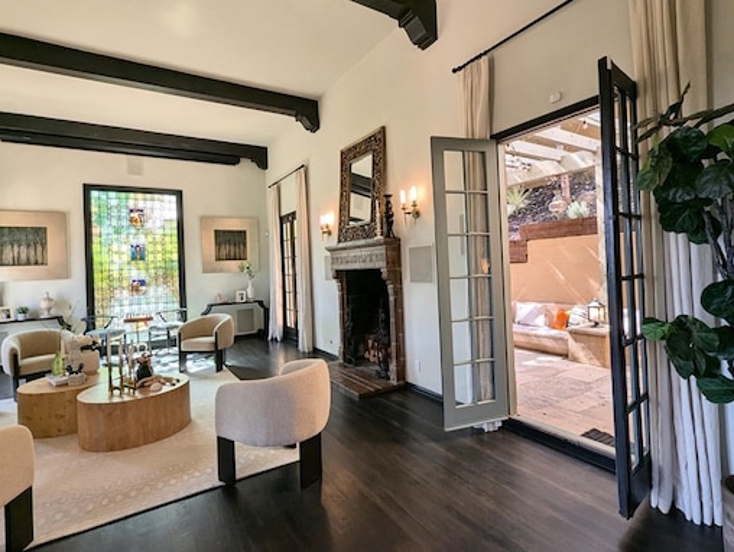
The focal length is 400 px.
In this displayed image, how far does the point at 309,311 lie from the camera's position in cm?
697

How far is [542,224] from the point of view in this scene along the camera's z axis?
7.47 m

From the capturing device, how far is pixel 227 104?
5978 millimetres

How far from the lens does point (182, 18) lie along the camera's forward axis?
4.10m

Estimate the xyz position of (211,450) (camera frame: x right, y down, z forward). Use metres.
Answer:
(-1.25, 1.40, 3.30)

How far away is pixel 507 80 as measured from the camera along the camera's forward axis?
3.23 m

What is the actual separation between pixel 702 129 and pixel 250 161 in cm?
821

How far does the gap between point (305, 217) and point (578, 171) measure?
192 inches

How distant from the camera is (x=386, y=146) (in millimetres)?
4817

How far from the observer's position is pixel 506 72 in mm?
3234

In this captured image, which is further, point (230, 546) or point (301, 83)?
point (301, 83)

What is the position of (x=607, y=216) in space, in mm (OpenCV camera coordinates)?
(1287, -324, 2074)

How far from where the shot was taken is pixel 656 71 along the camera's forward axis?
2200 mm

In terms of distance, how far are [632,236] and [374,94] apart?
3.69 meters

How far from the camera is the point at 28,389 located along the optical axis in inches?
146

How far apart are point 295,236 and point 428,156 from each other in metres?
4.09

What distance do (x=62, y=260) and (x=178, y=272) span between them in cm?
187

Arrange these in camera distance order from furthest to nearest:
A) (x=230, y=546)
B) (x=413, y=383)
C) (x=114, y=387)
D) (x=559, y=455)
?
(x=413, y=383)
(x=114, y=387)
(x=559, y=455)
(x=230, y=546)

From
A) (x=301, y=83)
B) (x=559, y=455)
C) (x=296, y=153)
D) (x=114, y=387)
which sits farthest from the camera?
(x=296, y=153)

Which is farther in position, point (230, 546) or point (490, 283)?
point (490, 283)

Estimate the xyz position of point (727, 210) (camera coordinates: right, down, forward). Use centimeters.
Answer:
(173, -32, 184)

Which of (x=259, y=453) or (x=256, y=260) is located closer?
(x=259, y=453)

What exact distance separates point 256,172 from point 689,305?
8.39m
